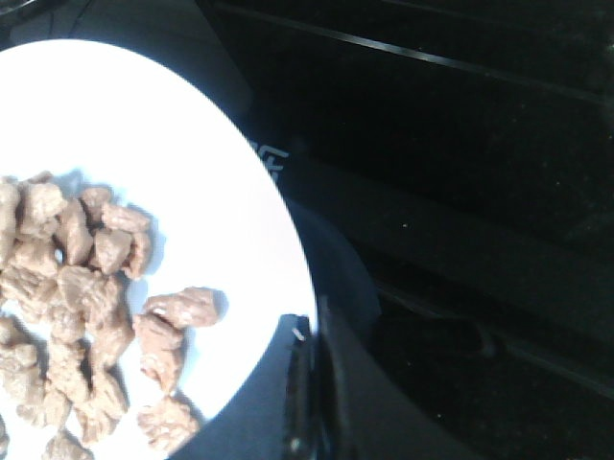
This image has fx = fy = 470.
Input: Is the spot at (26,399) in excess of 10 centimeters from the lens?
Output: yep
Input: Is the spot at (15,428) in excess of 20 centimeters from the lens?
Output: nope
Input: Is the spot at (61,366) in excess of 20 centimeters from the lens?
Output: nope
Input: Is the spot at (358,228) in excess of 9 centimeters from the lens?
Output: yep
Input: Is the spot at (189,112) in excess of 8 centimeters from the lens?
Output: yep
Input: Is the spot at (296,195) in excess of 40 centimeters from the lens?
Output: nope
